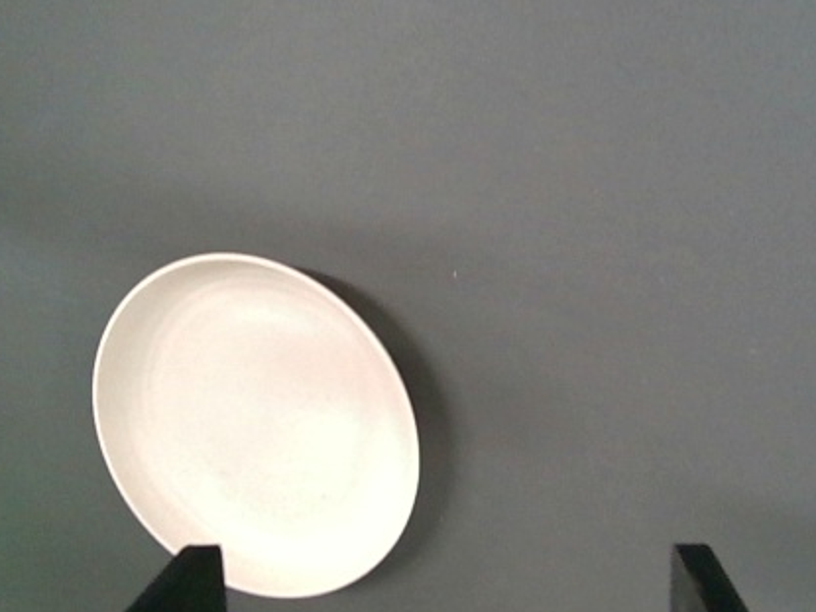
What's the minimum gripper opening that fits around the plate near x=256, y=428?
I'd say 195 mm.
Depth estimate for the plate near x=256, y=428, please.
About 433 mm.
